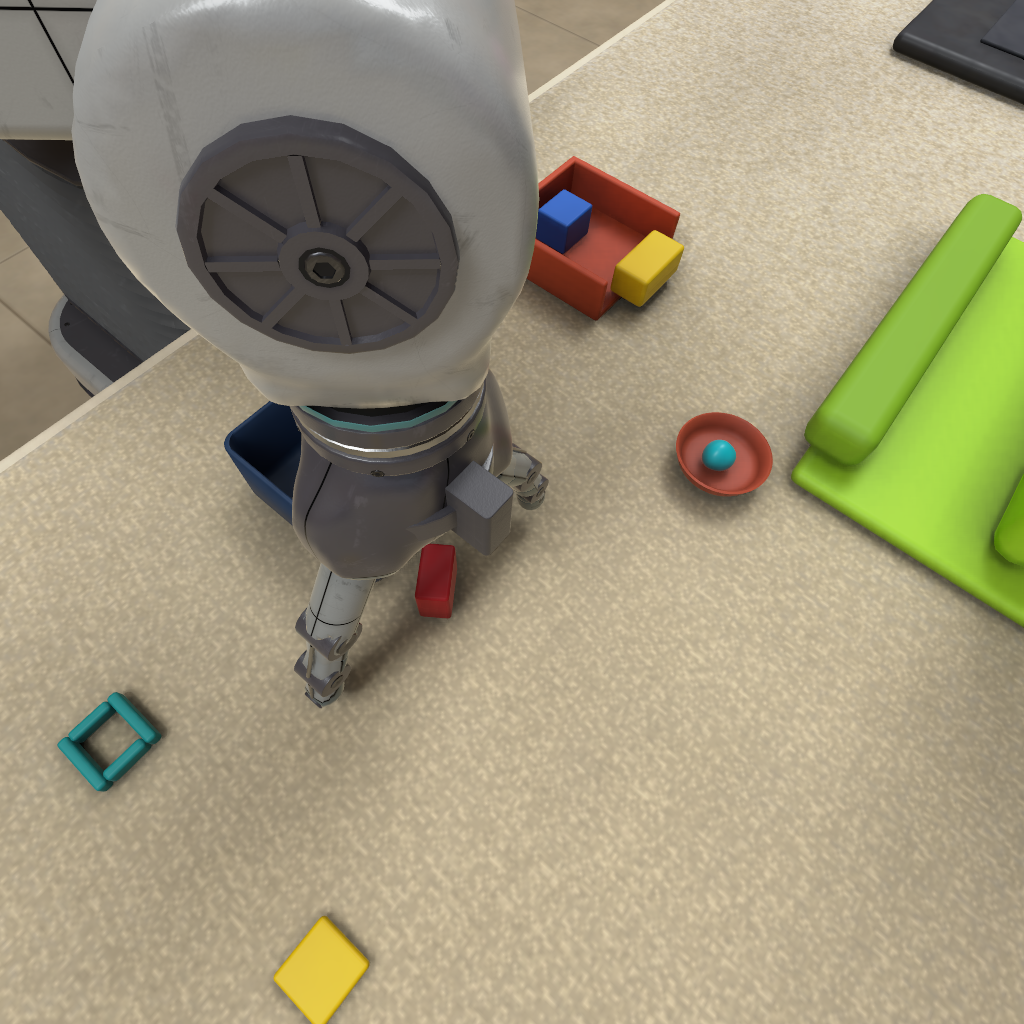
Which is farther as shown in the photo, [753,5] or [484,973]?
[753,5]

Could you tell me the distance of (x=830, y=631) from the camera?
0.360 m

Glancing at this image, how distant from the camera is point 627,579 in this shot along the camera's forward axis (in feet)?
1.211

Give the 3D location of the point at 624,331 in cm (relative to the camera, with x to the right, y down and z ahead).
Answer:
(8.1, -13.1, 45.7)

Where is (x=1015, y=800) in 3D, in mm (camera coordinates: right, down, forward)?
(257, 147, 323)

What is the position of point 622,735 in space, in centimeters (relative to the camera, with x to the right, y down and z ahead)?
(5.8, 11.6, 32.9)

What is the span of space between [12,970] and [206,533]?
213mm

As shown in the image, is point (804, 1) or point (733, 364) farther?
point (804, 1)

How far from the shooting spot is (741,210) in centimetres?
52.4

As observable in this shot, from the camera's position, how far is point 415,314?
12.1cm

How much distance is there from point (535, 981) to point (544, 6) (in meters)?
2.624

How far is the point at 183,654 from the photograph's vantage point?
33.9cm

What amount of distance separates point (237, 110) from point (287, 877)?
1.026 ft

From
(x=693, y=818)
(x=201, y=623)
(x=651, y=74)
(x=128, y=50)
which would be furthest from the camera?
(x=651, y=74)

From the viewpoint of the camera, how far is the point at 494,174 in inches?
3.93

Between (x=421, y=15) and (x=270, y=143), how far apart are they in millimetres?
27

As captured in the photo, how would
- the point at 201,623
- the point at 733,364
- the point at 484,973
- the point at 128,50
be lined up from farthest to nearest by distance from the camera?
1. the point at 733,364
2. the point at 201,623
3. the point at 484,973
4. the point at 128,50

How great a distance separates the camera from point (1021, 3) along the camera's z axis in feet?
2.165

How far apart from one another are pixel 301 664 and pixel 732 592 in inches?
9.43

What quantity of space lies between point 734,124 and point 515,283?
0.589 m

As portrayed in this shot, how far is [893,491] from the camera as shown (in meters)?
0.390

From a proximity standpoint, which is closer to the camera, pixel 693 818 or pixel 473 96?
pixel 473 96

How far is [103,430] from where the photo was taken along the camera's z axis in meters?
0.401
